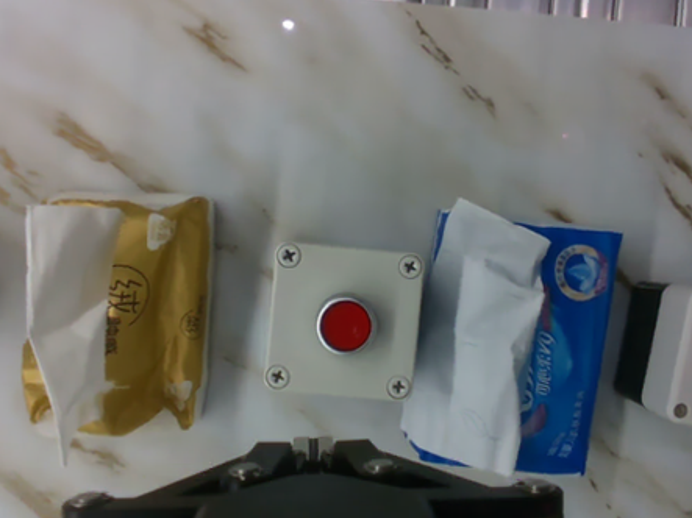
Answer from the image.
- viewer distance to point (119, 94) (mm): 415
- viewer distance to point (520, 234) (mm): 377
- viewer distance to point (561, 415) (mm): 388
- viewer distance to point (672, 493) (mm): 444
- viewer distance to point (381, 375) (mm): 347
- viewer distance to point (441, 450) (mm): 384
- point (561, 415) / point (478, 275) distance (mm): 91
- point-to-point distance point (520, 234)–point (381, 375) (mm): 107
